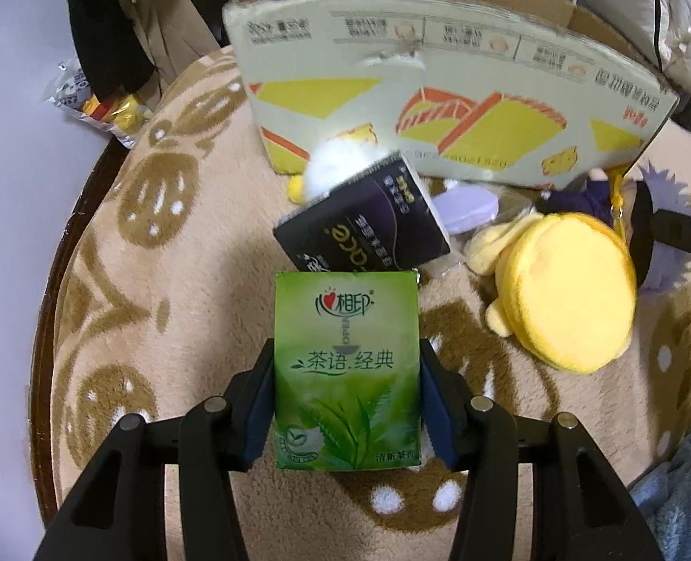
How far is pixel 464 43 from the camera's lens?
0.09m

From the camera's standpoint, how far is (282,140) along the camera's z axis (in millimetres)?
149

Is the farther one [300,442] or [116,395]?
[116,395]

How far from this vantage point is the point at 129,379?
15.7 cm

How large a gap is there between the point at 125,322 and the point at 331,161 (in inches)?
6.88

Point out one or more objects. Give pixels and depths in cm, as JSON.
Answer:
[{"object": "green tissue pack", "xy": [347, 370], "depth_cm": 9.7}, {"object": "yellow plush", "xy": [568, 292], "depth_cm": 10.9}]

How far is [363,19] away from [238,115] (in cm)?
17.8

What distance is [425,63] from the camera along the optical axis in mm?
99

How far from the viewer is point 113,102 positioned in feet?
1.81

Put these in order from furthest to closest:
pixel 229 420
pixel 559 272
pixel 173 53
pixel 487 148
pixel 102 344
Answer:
pixel 173 53 → pixel 102 344 → pixel 487 148 → pixel 559 272 → pixel 229 420

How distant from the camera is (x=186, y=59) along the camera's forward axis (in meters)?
0.63

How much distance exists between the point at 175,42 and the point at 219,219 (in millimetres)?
844

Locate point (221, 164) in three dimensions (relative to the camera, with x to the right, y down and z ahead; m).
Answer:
(-0.094, -0.087, 0.203)

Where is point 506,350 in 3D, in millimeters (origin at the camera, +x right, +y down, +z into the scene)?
(85, 38, 142)

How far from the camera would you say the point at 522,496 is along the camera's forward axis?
0.12 meters

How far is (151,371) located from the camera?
0.516ft

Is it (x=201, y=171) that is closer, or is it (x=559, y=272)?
(x=559, y=272)

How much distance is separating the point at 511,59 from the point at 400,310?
0.12 meters
